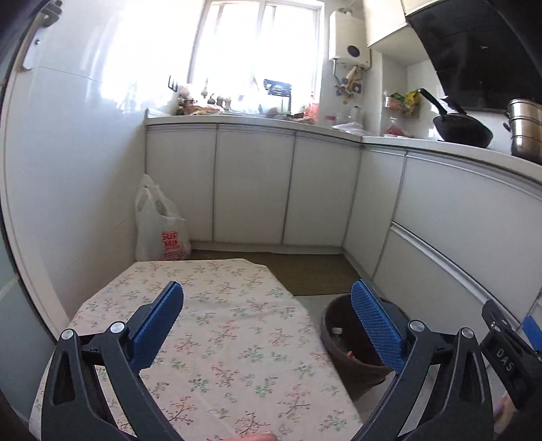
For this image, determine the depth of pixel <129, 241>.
~871 mm
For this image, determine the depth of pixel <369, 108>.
~1371 mm
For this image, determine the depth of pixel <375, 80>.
~1215 mm
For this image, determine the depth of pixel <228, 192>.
~1108 mm
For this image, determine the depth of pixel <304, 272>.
~1149 mm
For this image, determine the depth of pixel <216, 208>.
~1133 mm
